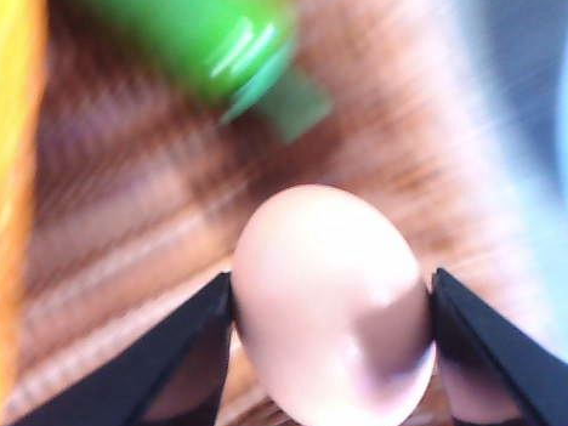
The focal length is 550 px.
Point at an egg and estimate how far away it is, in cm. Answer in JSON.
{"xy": [331, 301], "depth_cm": 10.6}
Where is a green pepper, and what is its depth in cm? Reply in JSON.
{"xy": [210, 16], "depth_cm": 13.7}
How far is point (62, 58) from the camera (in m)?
0.16
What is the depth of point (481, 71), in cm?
21.8
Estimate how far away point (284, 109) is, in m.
0.17
